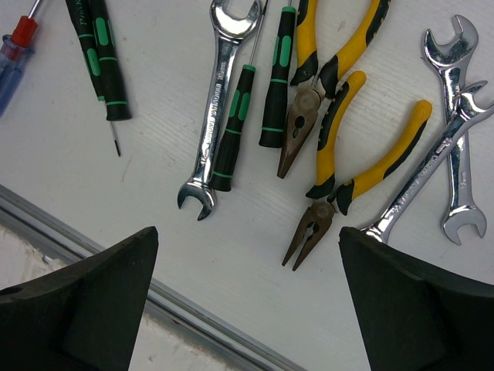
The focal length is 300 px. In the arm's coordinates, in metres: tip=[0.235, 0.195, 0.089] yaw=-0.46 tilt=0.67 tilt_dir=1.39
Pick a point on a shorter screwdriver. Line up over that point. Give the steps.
Shorter screwdriver: pixel (225, 162)
Where the gripper would land: (275, 190)
Gap right in the image ≈ -0.037 m
Gap up in the image ≈ 0.024 m
Image right, in the arm's axes = (cos(yaw), sin(yaw)) = (cos(-0.46), sin(-0.46)) = (0.896, -0.444)
Image up, in the arm's axes = (-sin(yaw), cos(yaw)) = (0.444, 0.896)
Move = gap right × image right + gap up × image up = -0.037 × (0.896, -0.444) + 0.024 × (0.444, 0.896) = (-0.022, 0.038) m
Target = tip + move = (0.235, 0.195) + (-0.022, 0.038) = (0.213, 0.233) m
Distance to move = √((-0.022)² + 0.038²) = 0.044 m
Already lined up (within 0.02 m)? 0.044 ≥ 0.02, so no
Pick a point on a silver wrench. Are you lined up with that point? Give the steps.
Silver wrench: pixel (471, 114)
Where the gripper would land: (275, 190)
Gap right in the image ≈ 0.134 m
Gap up in the image ≈ 0.060 m
Image right, in the arm's axes = (cos(yaw), sin(yaw)) = (cos(-0.46), sin(-0.46)) = (0.896, -0.444)
Image up, in the arm's axes = (-sin(yaw), cos(yaw)) = (0.444, 0.896)
Move = gap right × image right + gap up × image up = 0.134 × (0.896, -0.444) + 0.060 × (0.444, 0.896) = (0.147, -0.006) m
Target = tip + move = (0.235, 0.195) + (0.147, -0.006) = (0.382, 0.189) m
Distance to move = √(0.147² + (-0.006)²) = 0.147 m
Lined up (within 0.02 m)? 0.147 ≥ 0.02, so no
